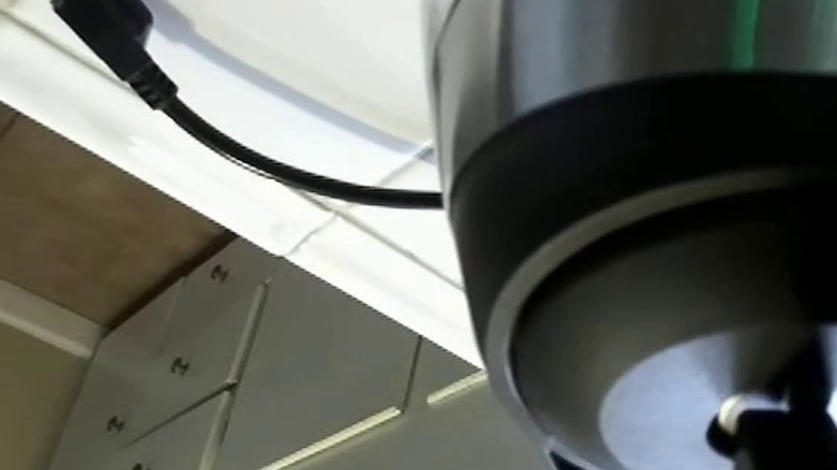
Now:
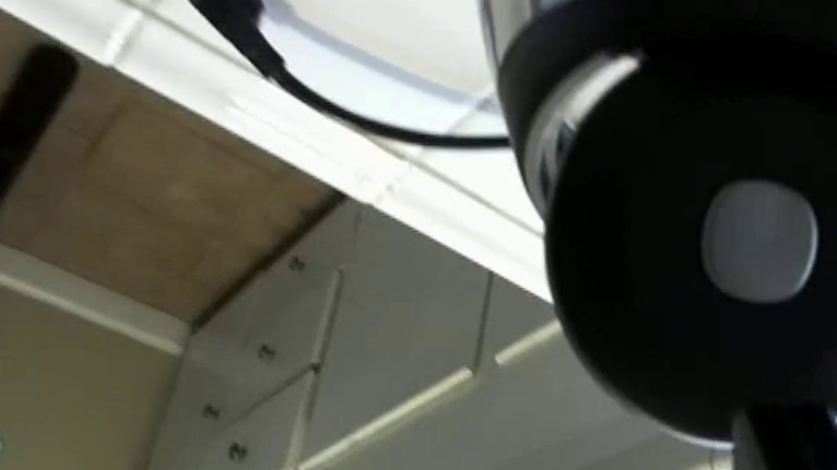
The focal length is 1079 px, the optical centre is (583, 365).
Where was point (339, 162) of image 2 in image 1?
[248, 209]
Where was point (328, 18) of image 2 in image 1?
[238, 38]
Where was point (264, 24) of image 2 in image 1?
[152, 41]
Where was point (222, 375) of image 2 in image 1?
[131, 385]
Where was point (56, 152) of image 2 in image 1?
out of view
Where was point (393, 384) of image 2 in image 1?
[314, 414]
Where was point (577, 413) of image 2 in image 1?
out of view
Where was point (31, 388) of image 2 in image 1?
out of view
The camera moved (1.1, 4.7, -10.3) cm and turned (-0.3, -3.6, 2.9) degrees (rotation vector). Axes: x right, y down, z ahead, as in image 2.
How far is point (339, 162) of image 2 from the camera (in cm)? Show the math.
Match in image 1: (248, 209)
Lens distortion: small
With the camera's turn undone = (248, 209) rotated by (0.3, 3.6, -2.9) degrees = (313, 221)
Parallax in y = 221 - 162 = 59 px
Pixels from centre = 221 - 365 = -144 px
Depth = (focal length * move down - pixels from centre * move ahead) / parallax = (1079 * 4.7 - (-144) * (-10.3)) / 59 = (5071.3 - 1483.2) / 59 = 3588.1 / 59 = 60.8 cm
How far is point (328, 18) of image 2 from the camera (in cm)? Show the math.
Match in image 1: (238, 38)
Lens distortion: small
With the camera's turn undone = (238, 38) rotated by (0.3, 3.6, -2.9) degrees = (295, 54)
Parallax in y = 54 - 18 = 36 px
Pixels from centre = 54 - 365 = -311 px
Depth = (focal length * move down - pixels from centre * move ahead) / parallax = (1079 * 4.7 - (-311) * (-10.3)) / 36 = (5071.3 - 3203.3) / 36 = 1868 / 36 = 51.9 cm
